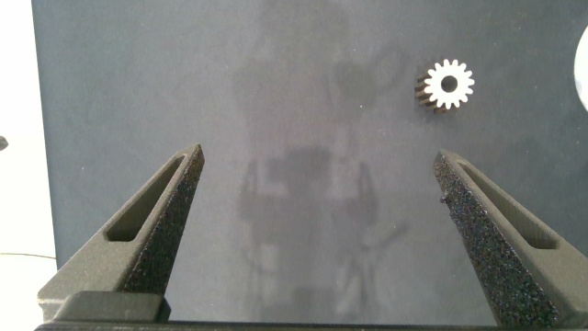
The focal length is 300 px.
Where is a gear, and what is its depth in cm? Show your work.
Position in the image: (444, 84)
Edges: (430, 69), (459, 104)
Span in pixels = sqrt((459 - 430)^2 + (104 - 69)^2) = 45 px
Physical span ≈ 4.0 cm
Distance = focal length * physical span / span in pixels = 300 * 4.0 / 45 = 26.7 cm
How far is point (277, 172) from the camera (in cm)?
29.2
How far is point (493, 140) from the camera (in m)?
0.281
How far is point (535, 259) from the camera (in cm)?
7.3
